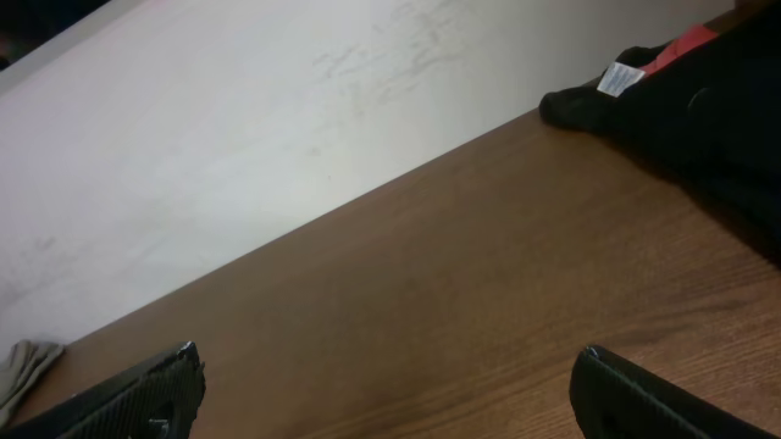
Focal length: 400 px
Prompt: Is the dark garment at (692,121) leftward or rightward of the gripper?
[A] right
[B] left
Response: A

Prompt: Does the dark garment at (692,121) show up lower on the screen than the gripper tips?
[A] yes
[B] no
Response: B

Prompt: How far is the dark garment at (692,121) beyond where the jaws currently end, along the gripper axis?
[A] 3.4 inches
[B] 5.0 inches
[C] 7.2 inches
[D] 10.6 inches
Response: D

